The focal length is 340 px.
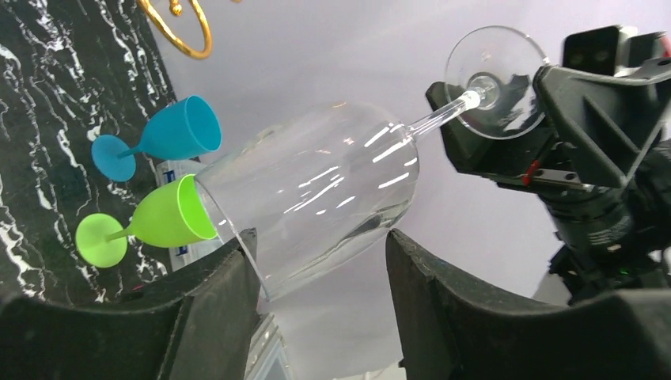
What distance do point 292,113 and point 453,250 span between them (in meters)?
0.43

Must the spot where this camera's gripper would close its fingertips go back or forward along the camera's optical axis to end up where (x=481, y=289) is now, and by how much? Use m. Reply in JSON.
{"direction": "back", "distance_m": 0.069}

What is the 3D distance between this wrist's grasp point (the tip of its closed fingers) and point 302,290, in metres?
0.68

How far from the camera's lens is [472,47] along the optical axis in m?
0.20

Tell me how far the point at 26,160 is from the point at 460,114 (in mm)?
480

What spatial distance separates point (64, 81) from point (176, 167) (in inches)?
7.81

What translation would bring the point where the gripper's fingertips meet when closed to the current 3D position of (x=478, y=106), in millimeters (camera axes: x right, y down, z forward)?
(92, -70, 57)

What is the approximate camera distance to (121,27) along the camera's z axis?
621 millimetres

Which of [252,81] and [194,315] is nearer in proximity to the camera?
[194,315]

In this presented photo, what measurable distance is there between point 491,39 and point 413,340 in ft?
0.56

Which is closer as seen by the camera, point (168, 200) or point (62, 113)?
point (168, 200)

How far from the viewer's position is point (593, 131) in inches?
7.41

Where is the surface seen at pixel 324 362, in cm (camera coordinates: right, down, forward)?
(-1.3, 41.0, 82.7)

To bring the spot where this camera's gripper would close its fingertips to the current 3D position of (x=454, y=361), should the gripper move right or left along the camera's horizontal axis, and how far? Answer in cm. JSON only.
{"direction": "right", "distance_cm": 2.7}

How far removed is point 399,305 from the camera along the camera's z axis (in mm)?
115

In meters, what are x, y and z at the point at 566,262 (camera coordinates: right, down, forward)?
(0.237, 0.069, 0.337)

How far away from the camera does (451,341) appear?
0.07m

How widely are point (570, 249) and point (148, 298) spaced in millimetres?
369

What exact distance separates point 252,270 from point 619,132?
0.21 m

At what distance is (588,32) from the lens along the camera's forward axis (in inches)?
10.86

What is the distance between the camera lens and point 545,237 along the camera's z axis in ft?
2.11

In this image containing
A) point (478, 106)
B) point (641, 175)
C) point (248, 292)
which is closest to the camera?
point (248, 292)

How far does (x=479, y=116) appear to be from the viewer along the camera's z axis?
20.9 centimetres

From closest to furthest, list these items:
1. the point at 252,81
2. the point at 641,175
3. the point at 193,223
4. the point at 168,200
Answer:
the point at 641,175, the point at 168,200, the point at 193,223, the point at 252,81

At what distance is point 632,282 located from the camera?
27.7cm

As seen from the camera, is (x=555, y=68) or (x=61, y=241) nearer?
(x=555, y=68)

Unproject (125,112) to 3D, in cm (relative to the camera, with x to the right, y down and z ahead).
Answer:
(-34.3, -13.5, 57.1)
